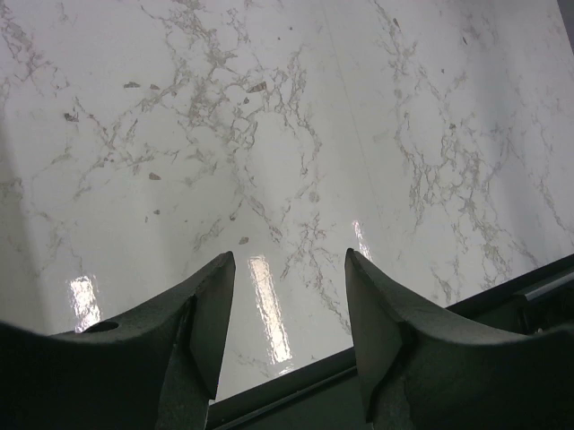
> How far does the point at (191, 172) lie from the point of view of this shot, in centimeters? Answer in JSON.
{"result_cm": 34.2}
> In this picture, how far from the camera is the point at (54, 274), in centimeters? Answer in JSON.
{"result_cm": 28.7}
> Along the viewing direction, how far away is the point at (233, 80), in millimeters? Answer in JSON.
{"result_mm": 374}
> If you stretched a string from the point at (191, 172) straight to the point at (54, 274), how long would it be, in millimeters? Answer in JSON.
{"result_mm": 145}
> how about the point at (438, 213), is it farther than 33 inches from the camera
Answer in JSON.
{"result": false}
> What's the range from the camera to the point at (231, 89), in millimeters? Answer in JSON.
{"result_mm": 371}
